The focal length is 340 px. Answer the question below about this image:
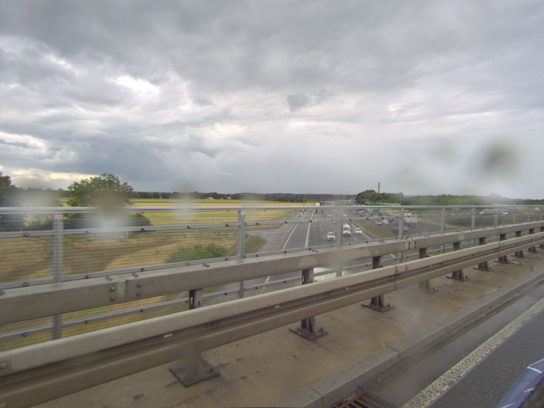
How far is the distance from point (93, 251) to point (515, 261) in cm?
6005

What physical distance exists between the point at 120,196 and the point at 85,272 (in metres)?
41.0

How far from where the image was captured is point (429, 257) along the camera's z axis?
7681 mm

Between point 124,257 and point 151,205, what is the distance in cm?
5140

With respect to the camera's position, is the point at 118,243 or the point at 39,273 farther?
the point at 118,243

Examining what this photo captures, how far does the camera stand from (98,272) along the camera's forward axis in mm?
40757

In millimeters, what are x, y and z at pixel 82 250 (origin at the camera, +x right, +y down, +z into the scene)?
(-31394, 7449, 55641)

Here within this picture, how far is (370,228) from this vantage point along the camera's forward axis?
599cm

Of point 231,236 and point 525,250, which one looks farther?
point 231,236

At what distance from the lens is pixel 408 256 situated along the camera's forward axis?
6974 millimetres

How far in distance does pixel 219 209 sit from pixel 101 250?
197 feet

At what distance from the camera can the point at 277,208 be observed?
462 cm

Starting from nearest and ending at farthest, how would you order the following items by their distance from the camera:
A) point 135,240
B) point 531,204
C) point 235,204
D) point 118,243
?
point 235,204
point 531,204
point 118,243
point 135,240

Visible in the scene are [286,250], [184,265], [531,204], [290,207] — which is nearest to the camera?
[290,207]

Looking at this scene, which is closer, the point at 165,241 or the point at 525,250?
the point at 525,250

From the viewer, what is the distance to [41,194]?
75818mm

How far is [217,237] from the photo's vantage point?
73644mm

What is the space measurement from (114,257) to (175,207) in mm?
54154

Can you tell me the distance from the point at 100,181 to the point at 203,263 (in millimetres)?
50913

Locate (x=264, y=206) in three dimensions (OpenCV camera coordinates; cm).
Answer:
(-10, 3, 440)

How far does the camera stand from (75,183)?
77719 mm

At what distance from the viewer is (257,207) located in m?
4.36

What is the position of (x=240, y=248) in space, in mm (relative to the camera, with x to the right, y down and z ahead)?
(-5382, 7334, 58361)
